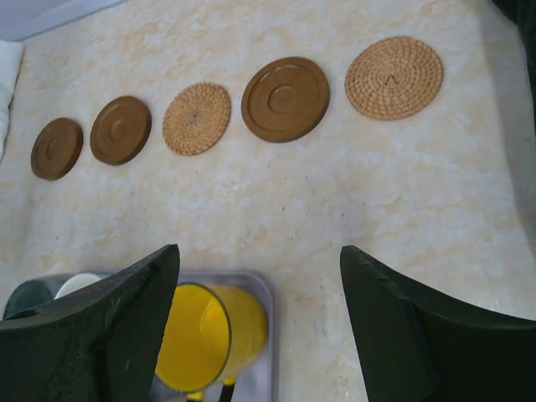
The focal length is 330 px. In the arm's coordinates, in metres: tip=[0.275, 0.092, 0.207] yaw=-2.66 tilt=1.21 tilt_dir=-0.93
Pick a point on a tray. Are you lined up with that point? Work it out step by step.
Tray: pixel (255, 385)
Spot straight below the gripper: (340, 280)
Gap right in the picture ≈ -0.089 m
Gap up in the picture ≈ -0.100 m
Picture right, in the arm's axes = (cos(yaw), sin(yaw)) = (cos(-2.66), sin(-2.66)) = (-0.886, -0.463)
Picture up, in the arm's axes = (-sin(yaw), cos(yaw)) = (0.463, -0.886)
Move = gap right * picture right + gap up * picture up = -0.089 * (-0.886, -0.463) + (-0.100) * (0.463, -0.886) = (0.033, 0.130) m
Goal = tip + move = (0.275, 0.092) + (0.033, 0.130) = (0.308, 0.222) m
Length of the move = sqrt(0.033^2 + 0.130^2) = 0.134 m
Lined up (within 0.02 m)? 0.134 >= 0.02, so no
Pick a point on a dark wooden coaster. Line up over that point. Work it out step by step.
Dark wooden coaster: pixel (286, 100)
Spot straight below the gripper: (340, 280)
Gap right in the picture ≈ -0.049 m
Gap up in the picture ≈ 0.211 m
Picture right, in the arm's axes = (cos(yaw), sin(yaw)) = (cos(-2.66), sin(-2.66)) = (-0.886, -0.463)
Picture up, in the arm's axes = (-sin(yaw), cos(yaw)) = (0.463, -0.886)
Move = gap right * picture right + gap up * picture up = -0.049 * (-0.886, -0.463) + 0.211 * (0.463, -0.886) = (0.141, -0.164) m
Goal = tip + move = (0.275, 0.092) + (0.141, -0.164) = (0.416, -0.072) m
Length of the move = sqrt(0.141^2 + (-0.164)^2) = 0.216 m
Lined up before moving (within 0.02 m)? 0.216 >= 0.02, so no
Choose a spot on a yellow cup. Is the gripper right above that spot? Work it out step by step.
Yellow cup: pixel (216, 327)
Spot straight below the gripper: (340, 280)
Gap right in the picture ≈ -0.133 m
Gap up in the picture ≈ -0.045 m
Picture right, in the arm's axes = (cos(yaw), sin(yaw)) = (cos(-2.66), sin(-2.66)) = (-0.886, -0.463)
Picture up, in the arm's axes = (-sin(yaw), cos(yaw)) = (0.463, -0.886)
Move = gap right * picture right + gap up * picture up = -0.133 * (-0.886, -0.463) + (-0.045) * (0.463, -0.886) = (0.097, 0.101) m
Goal = tip + move = (0.275, 0.092) + (0.097, 0.101) = (0.372, 0.193) m
Length of the move = sqrt(0.097^2 + 0.101^2) = 0.140 m
Lined up (within 0.02 m)? 0.140 >= 0.02, so no
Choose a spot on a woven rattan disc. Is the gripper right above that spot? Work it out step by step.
Woven rattan disc: pixel (395, 77)
Spot straight below the gripper: (340, 280)
Gap right in the picture ≈ 0.074 m
Gap up in the picture ≈ 0.208 m
Picture right, in the arm's axes = (cos(yaw), sin(yaw)) = (cos(-2.66), sin(-2.66)) = (-0.886, -0.463)
Picture up, in the arm's axes = (-sin(yaw), cos(yaw)) = (0.463, -0.886)
Move = gap right * picture right + gap up * picture up = 0.074 * (-0.886, -0.463) + 0.208 * (0.463, -0.886) = (0.031, -0.219) m
Goal = tip + move = (0.275, 0.092) + (0.031, -0.219) = (0.306, -0.127) m
Length of the move = sqrt(0.031^2 + (-0.219)^2) = 0.221 m
Lined up (within 0.02 m)? 0.221 >= 0.02, so no
